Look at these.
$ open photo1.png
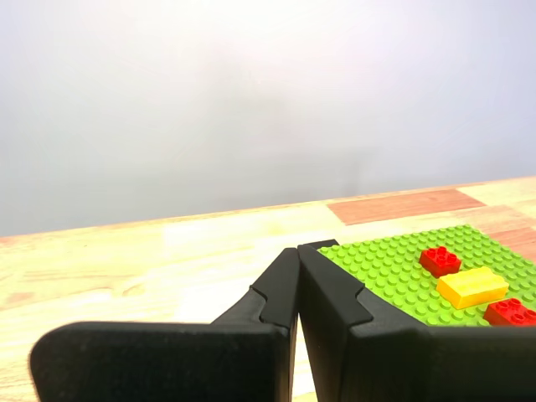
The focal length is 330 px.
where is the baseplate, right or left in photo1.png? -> right
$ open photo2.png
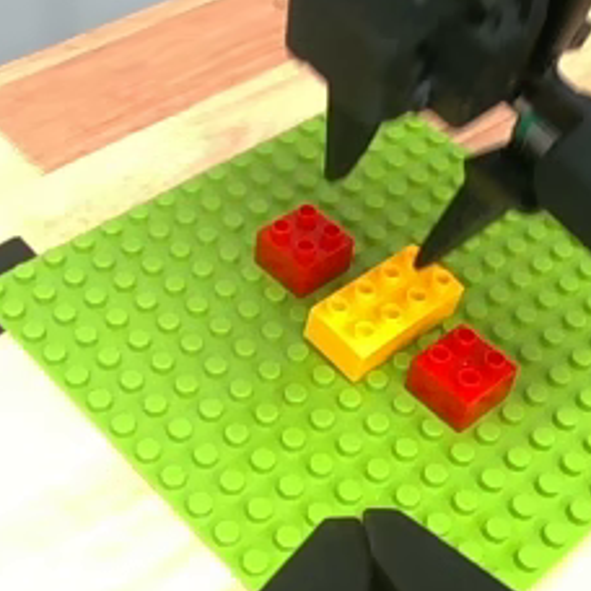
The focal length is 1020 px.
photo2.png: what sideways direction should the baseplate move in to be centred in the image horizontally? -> right
